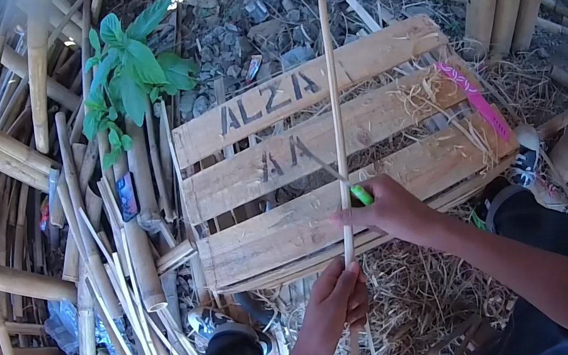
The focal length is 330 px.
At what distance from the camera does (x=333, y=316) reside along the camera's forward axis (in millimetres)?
334

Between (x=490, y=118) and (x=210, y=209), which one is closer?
(x=490, y=118)

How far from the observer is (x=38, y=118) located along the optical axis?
0.895 meters

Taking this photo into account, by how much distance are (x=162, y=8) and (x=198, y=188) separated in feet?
2.414

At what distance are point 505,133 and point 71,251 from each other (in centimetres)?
134.1

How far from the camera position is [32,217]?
1.257 metres

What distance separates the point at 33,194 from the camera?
1249 mm

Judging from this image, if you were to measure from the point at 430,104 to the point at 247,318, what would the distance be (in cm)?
73.3

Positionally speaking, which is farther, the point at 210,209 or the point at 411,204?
the point at 210,209

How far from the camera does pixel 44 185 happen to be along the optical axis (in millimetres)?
1139

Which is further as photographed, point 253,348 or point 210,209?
point 253,348

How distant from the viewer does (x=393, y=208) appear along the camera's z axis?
340 millimetres

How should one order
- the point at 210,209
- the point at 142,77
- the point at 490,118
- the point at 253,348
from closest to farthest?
the point at 490,118, the point at 210,209, the point at 253,348, the point at 142,77

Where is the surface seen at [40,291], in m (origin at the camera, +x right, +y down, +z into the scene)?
(-0.966, 0.469, 0.957)

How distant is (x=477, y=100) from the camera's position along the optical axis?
0.484 meters

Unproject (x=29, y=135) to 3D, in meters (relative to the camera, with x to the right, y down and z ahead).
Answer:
(-1.227, -0.175, 1.192)

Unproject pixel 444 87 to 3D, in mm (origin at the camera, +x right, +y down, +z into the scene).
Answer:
(283, -155, 507)

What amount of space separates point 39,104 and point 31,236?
85.6 centimetres

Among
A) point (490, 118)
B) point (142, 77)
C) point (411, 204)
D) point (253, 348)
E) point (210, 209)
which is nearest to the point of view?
point (411, 204)

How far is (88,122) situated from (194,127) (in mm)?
726

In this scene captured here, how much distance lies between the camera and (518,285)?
276 mm

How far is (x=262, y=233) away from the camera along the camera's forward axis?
21.32 inches

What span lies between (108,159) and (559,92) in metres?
1.574
